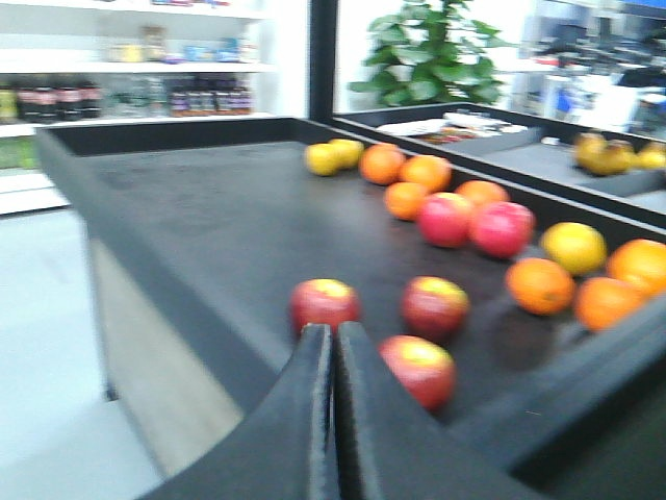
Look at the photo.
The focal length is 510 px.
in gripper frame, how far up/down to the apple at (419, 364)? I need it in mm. 200 mm down
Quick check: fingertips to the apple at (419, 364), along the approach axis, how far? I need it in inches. 11.1 in
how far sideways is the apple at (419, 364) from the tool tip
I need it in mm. 82 mm to the right
